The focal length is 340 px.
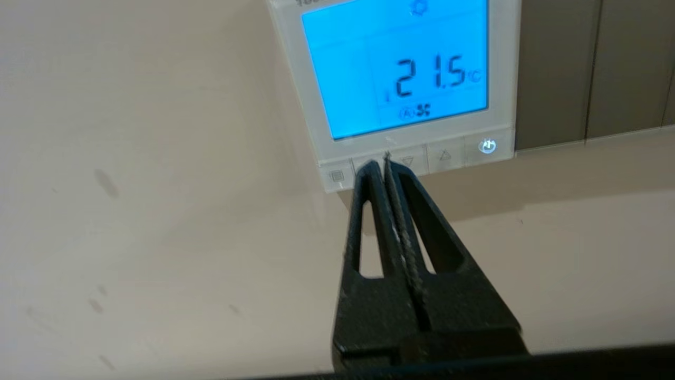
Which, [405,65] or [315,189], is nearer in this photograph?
[405,65]

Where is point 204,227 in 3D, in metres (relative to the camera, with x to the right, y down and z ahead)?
(-0.077, 0.020, 0.192)

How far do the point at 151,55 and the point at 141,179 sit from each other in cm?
6.5

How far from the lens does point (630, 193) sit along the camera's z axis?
6.87 inches

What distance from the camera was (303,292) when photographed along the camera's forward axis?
0.219m

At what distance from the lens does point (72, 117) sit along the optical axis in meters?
0.160

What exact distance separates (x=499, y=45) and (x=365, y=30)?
5.0 centimetres

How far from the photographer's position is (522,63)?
0.433 feet

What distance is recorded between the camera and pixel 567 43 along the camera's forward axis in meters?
0.127

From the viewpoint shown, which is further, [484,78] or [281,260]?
[281,260]

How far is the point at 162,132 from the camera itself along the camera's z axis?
162mm

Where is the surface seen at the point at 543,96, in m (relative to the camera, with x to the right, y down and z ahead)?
(0.084, -0.039, 0.138)

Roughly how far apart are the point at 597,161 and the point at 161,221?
9.13 inches

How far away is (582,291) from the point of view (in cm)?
21.2

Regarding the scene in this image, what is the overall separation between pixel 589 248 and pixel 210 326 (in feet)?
0.817

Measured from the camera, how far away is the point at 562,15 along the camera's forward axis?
0.403 feet

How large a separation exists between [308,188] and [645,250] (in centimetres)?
19.7

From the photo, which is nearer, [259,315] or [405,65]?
[405,65]

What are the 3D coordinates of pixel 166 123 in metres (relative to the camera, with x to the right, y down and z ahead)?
(-0.082, -0.032, 0.160)

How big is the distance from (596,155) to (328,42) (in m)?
0.140

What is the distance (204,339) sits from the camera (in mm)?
247
